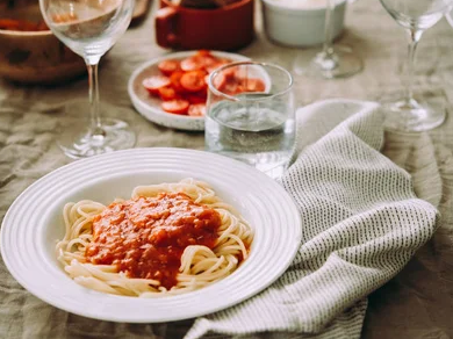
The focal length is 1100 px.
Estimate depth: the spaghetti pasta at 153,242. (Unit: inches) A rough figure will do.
Approximately 36 in.
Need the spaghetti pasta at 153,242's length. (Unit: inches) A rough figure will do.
Approximately 7 in.
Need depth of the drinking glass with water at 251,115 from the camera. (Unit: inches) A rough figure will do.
Approximately 39 in.
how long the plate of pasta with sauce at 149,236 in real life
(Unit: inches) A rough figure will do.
Approximately 10 in.
